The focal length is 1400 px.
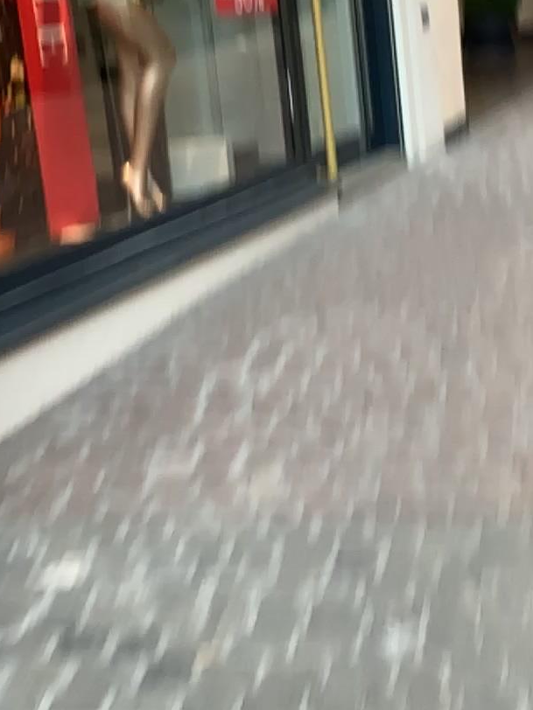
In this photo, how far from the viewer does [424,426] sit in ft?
11.8

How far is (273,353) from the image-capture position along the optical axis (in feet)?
14.1

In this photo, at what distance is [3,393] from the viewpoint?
3872 mm

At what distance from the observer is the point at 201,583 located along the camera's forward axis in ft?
9.39

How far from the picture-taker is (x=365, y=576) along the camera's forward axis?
9.28 feet
